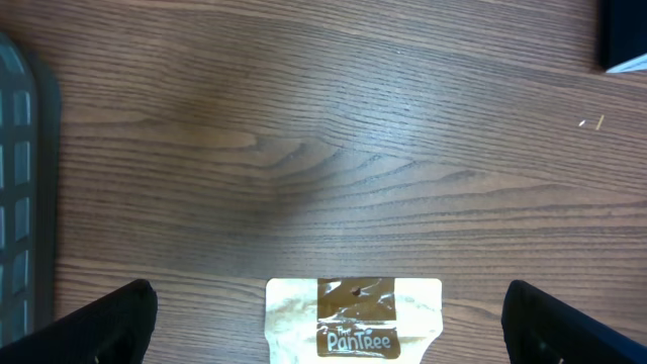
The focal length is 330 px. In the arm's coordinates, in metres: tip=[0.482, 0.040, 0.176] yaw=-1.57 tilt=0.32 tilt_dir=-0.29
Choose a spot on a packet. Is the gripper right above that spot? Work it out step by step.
Packet: pixel (340, 320)
Where the gripper would land: (303, 190)
Error right in the image ≈ 0.031 m
Error up in the image ≈ -0.110 m
Image right, in the arm's axes = (cos(yaw), sin(yaw)) = (cos(-1.57), sin(-1.57)) = (0.001, -1.000)
Image up, in the arm's axes = (-sin(yaw), cos(yaw)) = (1.000, 0.001)
Move = error right · image right + error up · image up = 0.031 · (0.001, -1.000) + (-0.110) · (1.000, 0.001) = (-0.110, -0.031) m
New position = tip + move = (0.482, 0.040) + (-0.110, -0.031) = (0.372, 0.009) m
Length of the move = √((-0.110)² + (-0.031)²) = 0.114 m
Lined up (within 0.02 m)? 0.114 ≥ 0.02, so no
